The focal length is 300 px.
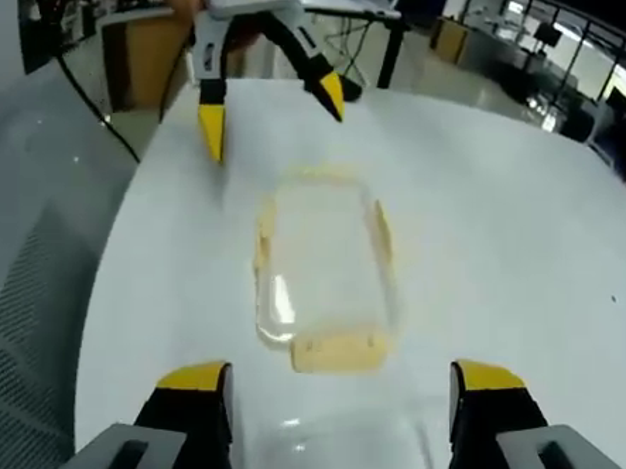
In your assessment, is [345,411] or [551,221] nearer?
[345,411]

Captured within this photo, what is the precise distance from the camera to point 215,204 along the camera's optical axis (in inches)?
10.78

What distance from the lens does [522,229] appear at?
31.4cm

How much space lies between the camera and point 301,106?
1.400 feet

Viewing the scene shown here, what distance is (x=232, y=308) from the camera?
0.209 metres

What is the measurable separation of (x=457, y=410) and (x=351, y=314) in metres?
0.141

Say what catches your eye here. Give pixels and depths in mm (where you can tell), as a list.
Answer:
- mesh chair (9, 328)
- latched lid (322, 260): 247 mm

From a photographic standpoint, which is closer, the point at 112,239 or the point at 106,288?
the point at 106,288

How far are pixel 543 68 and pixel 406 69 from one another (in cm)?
242.6

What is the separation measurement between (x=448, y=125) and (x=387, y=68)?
34.5 cm

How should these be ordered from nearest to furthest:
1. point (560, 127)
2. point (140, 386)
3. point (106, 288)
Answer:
point (140, 386) → point (106, 288) → point (560, 127)

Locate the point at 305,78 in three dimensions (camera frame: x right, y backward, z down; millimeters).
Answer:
(-9, -247, -142)

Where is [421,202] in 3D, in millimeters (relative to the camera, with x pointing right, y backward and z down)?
(120, -315, -35)

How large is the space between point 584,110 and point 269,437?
173.86 inches

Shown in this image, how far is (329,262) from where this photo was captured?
9.74 inches

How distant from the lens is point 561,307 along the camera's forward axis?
240mm

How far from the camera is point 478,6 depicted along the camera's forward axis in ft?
10.436

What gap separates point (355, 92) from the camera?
45.8 centimetres
